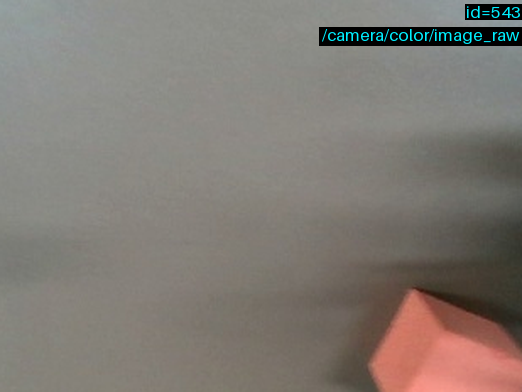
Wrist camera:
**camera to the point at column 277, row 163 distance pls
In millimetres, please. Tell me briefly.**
Somewhere near 390 millimeters.

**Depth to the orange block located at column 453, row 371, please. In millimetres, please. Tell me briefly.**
Maybe 361 millimeters.

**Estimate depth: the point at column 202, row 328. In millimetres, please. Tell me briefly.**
That's 413 millimeters.

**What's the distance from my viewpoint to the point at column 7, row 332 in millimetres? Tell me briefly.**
Close to 408 millimeters.

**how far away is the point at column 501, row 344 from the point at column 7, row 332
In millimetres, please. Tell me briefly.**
Straight line: 301 millimeters.

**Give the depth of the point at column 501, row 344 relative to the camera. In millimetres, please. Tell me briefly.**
It's 379 millimeters away.

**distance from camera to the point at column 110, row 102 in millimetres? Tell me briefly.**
Its depth is about 377 millimeters.

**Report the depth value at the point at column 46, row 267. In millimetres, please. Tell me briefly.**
About 399 millimeters.

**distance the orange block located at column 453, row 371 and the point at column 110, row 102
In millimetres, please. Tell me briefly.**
Somewhere around 245 millimeters.

